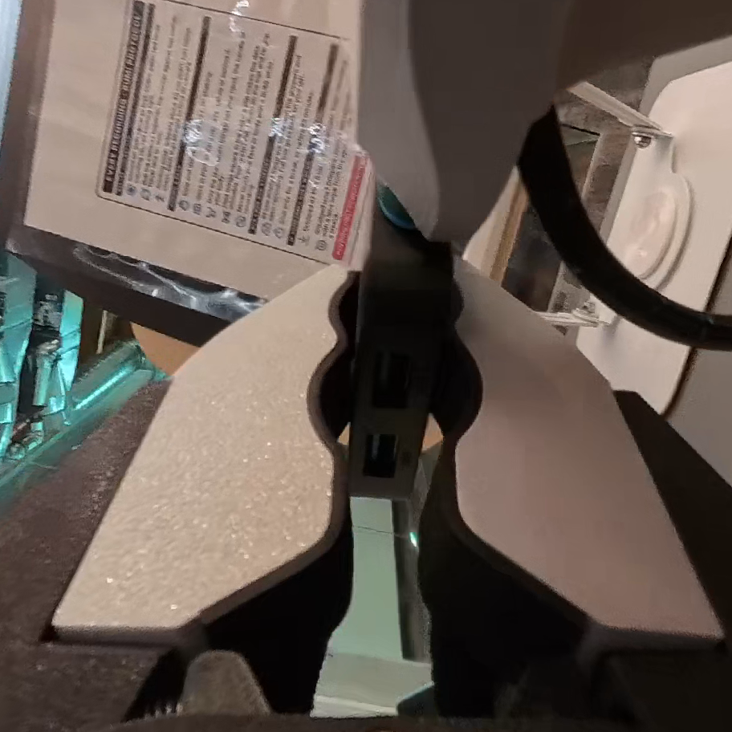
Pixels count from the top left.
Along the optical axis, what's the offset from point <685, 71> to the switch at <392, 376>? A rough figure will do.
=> -34 centimeters.
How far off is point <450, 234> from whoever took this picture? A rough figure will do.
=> 8 centimeters.
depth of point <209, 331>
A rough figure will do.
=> 42 centimeters.
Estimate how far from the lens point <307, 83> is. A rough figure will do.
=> 37 centimeters.
